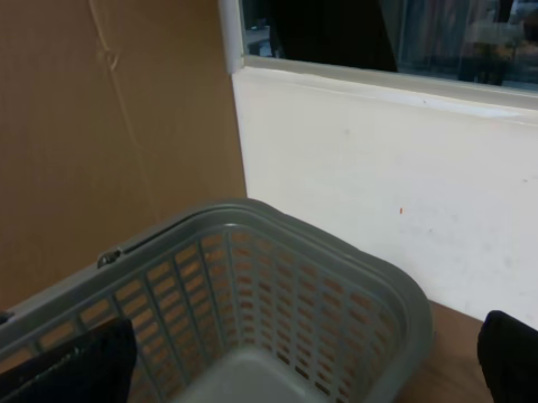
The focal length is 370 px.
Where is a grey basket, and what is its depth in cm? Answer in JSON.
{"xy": [234, 279], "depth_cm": 48.0}
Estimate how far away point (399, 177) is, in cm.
59.6
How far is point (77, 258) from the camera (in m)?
0.516
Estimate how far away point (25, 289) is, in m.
0.467
